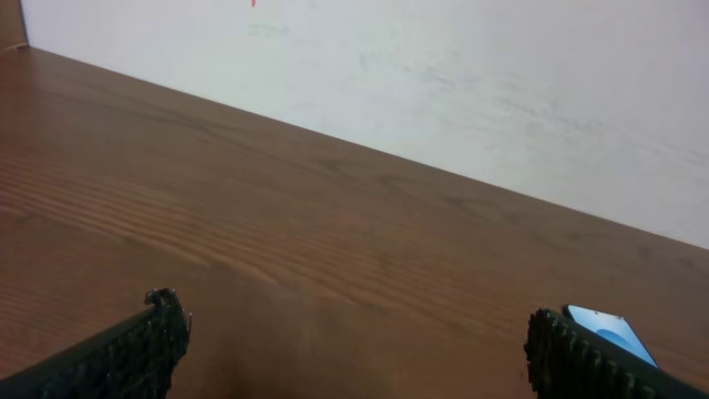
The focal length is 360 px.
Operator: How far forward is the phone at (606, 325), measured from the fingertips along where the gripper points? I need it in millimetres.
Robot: 213
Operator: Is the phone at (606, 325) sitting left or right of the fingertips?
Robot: right
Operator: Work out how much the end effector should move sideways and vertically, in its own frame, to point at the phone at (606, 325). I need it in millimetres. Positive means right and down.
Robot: [267, 215]
